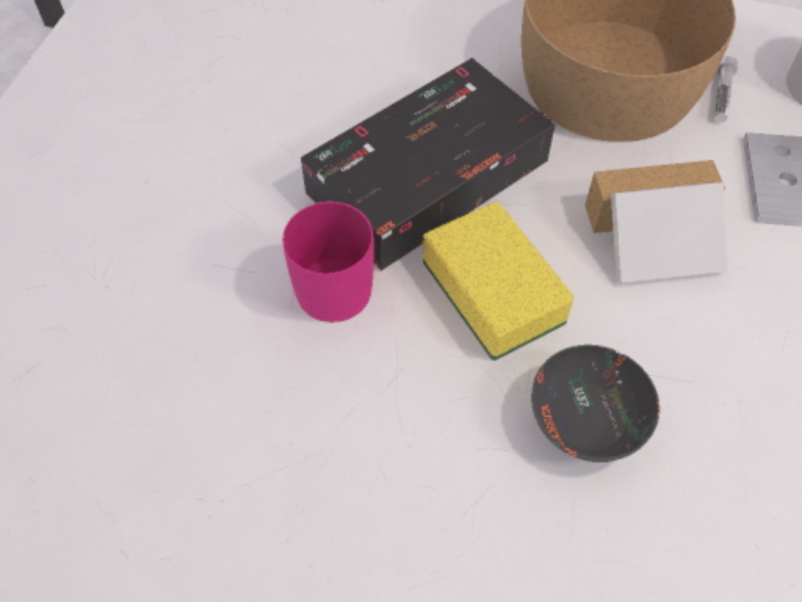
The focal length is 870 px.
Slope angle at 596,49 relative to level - 0°
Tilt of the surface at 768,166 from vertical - 90°
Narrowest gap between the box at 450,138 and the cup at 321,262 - 0.3 inches
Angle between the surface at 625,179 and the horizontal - 0°
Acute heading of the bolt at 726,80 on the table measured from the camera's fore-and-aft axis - 16°
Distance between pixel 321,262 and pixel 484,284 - 5.5 inches
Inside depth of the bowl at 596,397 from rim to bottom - 1.0 inches
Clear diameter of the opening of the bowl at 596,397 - 3.4 inches
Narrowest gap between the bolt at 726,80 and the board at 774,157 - 0.8 inches
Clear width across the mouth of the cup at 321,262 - 2.5 inches
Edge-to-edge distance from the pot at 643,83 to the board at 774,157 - 2.0 inches
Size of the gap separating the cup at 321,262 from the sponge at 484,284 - 1.7 inches
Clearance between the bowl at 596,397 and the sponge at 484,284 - 1.2 inches
